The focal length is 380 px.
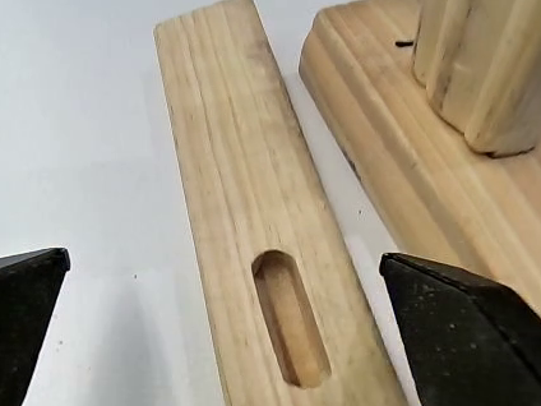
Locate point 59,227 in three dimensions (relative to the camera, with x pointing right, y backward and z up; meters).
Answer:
(-0.068, -0.118, -0.008)

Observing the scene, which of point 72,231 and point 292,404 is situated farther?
point 72,231

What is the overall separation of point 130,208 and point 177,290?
0.108 feet

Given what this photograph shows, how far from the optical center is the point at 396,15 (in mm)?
138

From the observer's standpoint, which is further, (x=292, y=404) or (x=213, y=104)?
(x=213, y=104)

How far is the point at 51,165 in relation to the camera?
129mm

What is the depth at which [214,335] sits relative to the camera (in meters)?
0.09

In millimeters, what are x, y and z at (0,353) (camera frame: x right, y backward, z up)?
(-49, -64, -27)

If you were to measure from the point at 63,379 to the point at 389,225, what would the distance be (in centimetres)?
10.5

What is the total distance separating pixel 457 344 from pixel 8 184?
136 millimetres

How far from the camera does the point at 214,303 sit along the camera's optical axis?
0.09 metres

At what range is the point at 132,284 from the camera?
0.11 meters

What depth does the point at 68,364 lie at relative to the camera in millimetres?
98

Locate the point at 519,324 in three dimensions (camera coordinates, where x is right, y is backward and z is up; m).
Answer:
(0.038, -0.061, -0.019)

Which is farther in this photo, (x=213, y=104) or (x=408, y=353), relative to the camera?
(x=213, y=104)

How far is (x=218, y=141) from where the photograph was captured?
11.6 cm

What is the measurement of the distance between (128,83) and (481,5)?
11.7cm

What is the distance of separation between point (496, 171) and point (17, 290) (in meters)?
0.12

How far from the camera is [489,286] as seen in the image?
0.225 feet

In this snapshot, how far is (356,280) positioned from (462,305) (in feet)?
0.10

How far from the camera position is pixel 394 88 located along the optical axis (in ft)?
0.40
